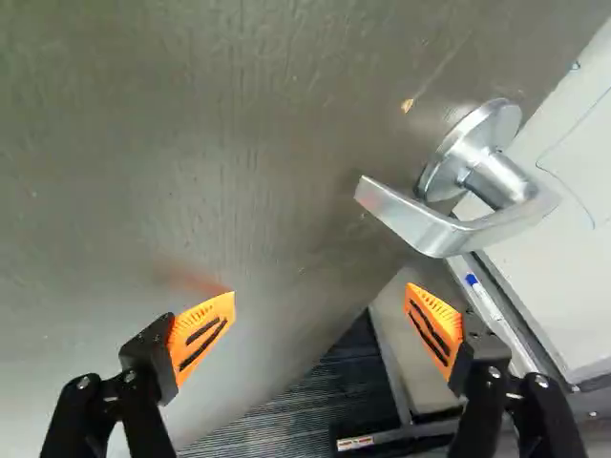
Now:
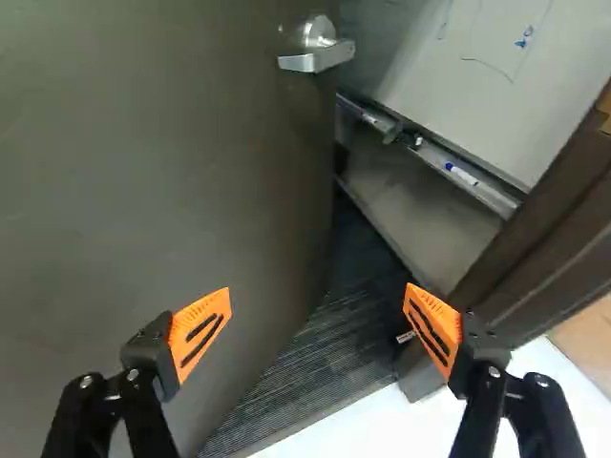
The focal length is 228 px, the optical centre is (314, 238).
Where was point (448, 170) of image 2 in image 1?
[469, 284]
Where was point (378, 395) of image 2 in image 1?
out of view
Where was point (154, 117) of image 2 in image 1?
out of view
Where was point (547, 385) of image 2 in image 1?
on the gripper
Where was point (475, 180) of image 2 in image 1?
[499, 316]
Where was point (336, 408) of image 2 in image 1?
out of view
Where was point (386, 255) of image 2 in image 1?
[362, 320]
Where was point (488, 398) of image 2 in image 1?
on the gripper
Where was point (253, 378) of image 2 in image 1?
hidden
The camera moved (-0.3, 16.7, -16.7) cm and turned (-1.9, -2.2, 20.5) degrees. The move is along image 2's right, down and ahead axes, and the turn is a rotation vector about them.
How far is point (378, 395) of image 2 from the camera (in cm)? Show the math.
In image 1: out of view, so can't triangulate
Estimated depth ~ 86.1 cm
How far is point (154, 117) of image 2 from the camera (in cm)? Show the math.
In image 1: out of view, so can't triangulate
Estimated depth ~ 24.5 cm
